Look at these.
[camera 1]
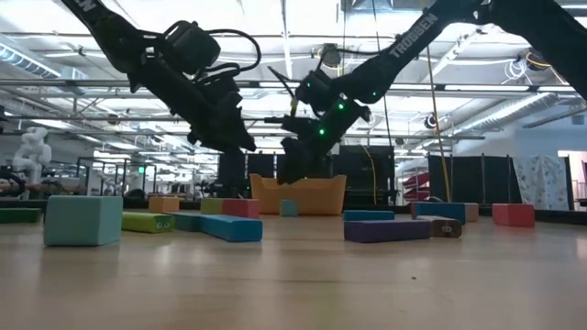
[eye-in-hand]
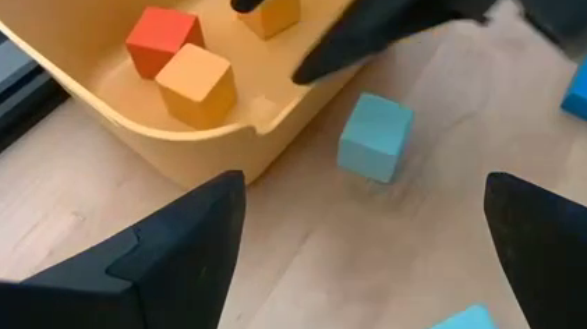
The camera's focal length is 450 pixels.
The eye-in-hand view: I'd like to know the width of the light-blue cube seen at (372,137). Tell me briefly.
The estimated width of the light-blue cube seen at (372,137) is 30 millimeters.
